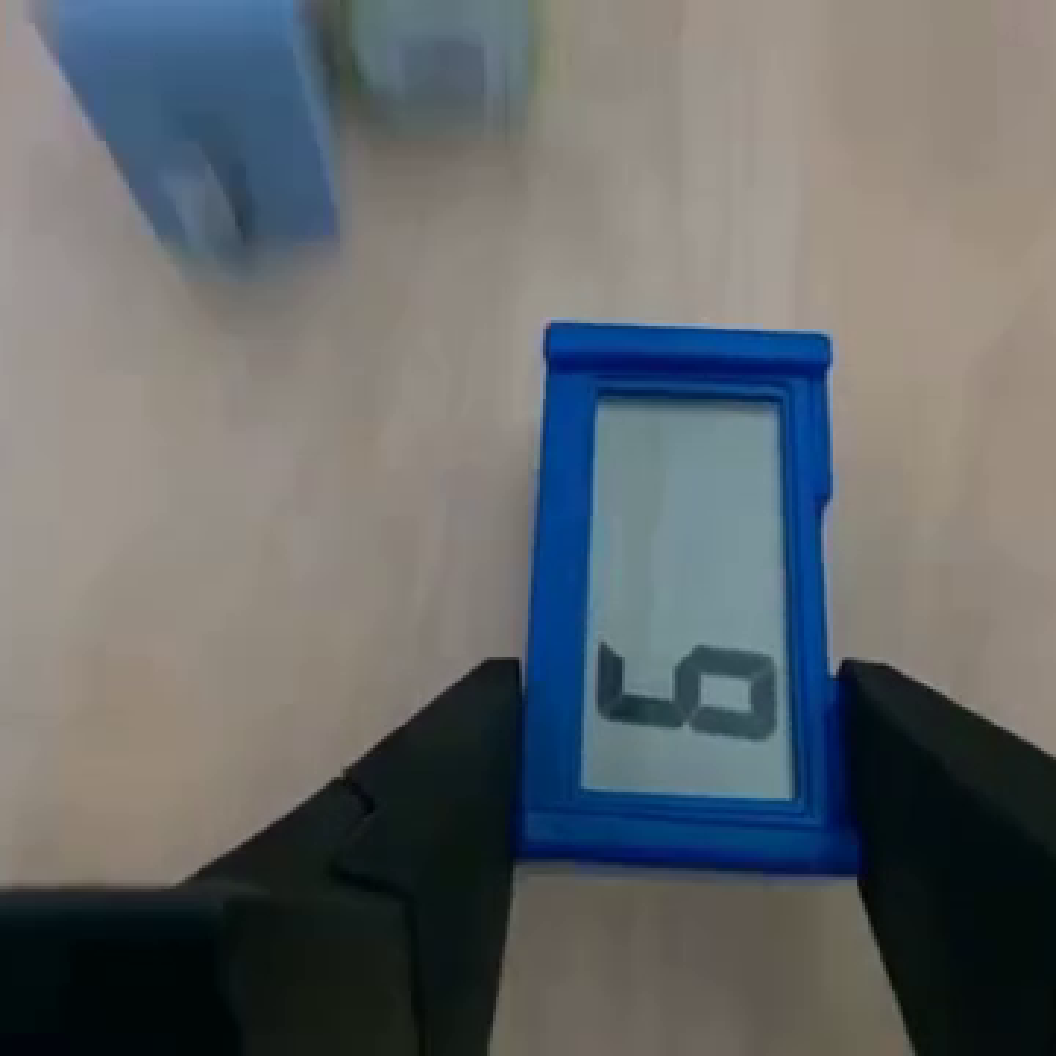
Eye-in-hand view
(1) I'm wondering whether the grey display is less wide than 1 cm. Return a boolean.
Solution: False
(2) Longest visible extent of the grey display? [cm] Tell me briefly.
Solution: 4.4 cm or so.
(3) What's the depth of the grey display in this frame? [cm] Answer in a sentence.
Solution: I'd estimate 10.2 cm.
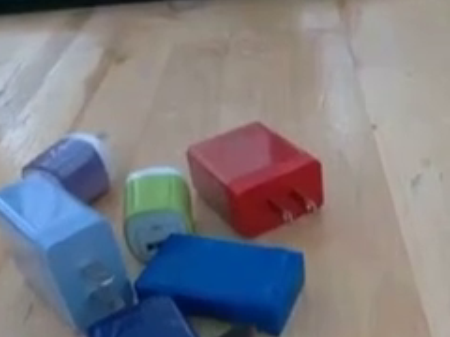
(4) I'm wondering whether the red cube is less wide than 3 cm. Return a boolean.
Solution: False
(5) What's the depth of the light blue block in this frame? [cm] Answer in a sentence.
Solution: I'd estimate 22.3 cm.
